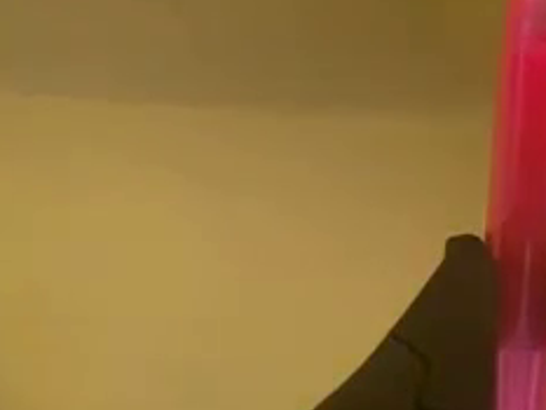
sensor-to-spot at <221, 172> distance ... 0.151 metres
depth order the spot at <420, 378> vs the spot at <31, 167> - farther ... the spot at <31, 167>
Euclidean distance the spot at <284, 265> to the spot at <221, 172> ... 0.023 metres
